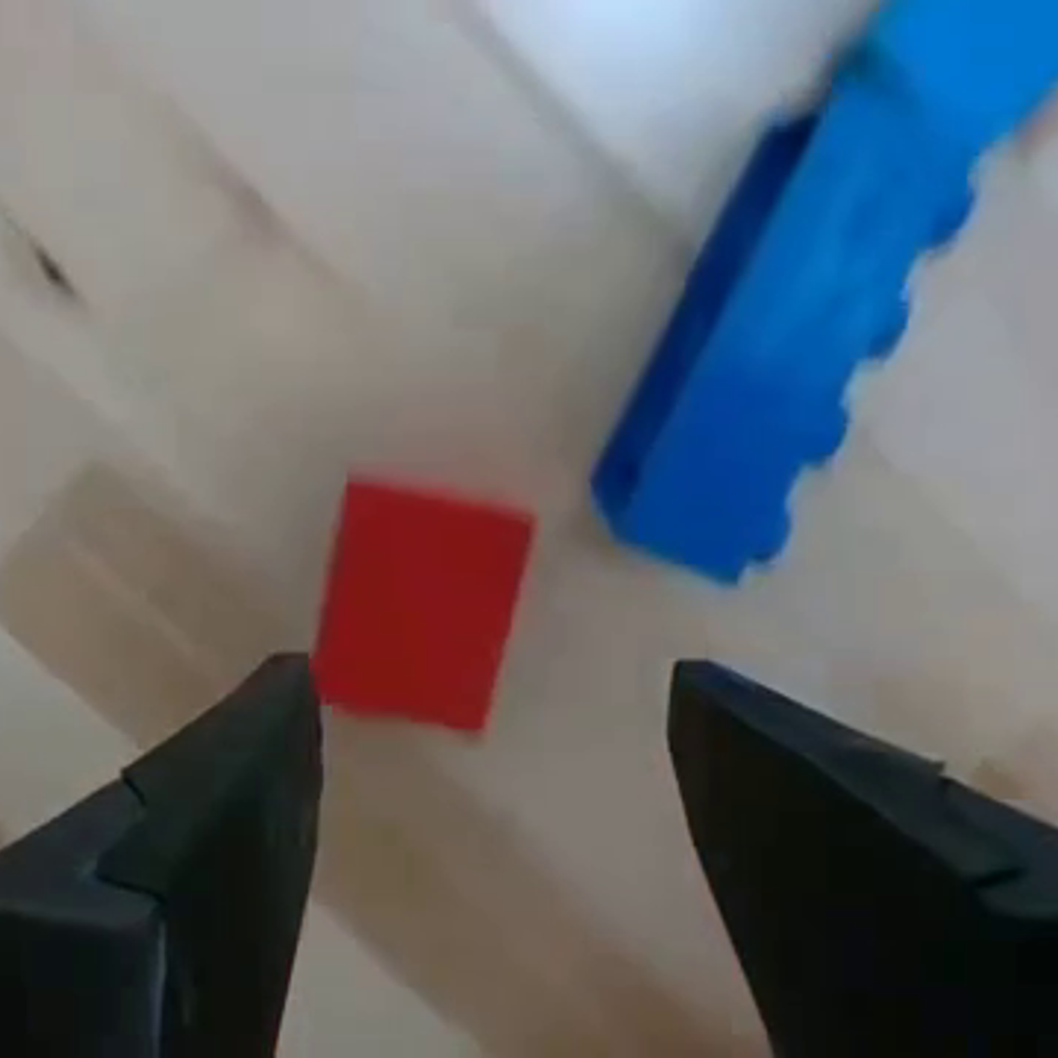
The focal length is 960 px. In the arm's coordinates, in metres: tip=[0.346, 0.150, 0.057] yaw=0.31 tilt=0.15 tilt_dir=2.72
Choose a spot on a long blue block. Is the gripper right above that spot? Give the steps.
Long blue block: at (850, 201)
Spot straight below the gripper: (516, 581)
Gap right in the image ≈ 0.041 m
Gap up in the image ≈ 0.056 m
Image right, in the arm's axes = (cos(yaw), sin(yaw)) = (cos(0.31), sin(0.31)) = (0.952, 0.305)
Image up, in the arm's axes = (-sin(yaw), cos(yaw)) = (-0.305, 0.952)
Move = gap right * image right + gap up * image up = 0.041 * (0.952, 0.305) + 0.056 * (-0.305, 0.952) = (0.022, 0.066) m
Goal = tip + move = (0.346, 0.150) + (0.022, 0.066) = (0.368, 0.216) m
Length of the move = sqrt(0.022^2 + 0.066^2) = 0.070 m
Lined up (within 0.02 m)? 0.070 >= 0.02, so no
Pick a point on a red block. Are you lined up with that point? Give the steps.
Red block: at (433, 548)
Spot straight below the gripper: (516, 581)
Gap right in the image ≈ -0.012 m
Gap up in the image ≈ 0.005 m
Image right, in the arm's axes = (cos(yaw), sin(yaw)) = (cos(0.31), sin(0.31)) = (0.952, 0.305)
Image up, in the arm's axes = (-sin(yaw), cos(yaw)) = (-0.305, 0.952)
Move = gap right * image right + gap up * image up = -0.012 * (0.952, 0.305) + 0.005 * (-0.305, 0.952) = (-0.013, 0.001) m
Goal = tip + move = (0.346, 0.150) + (-0.013, 0.001) = (0.333, 0.151) m
Length of the move = sqrt((-0.013)^2 + 0.001^2) = 0.013 m
Lined up (within 0.02 m)? 0.013 < 0.02, so yes
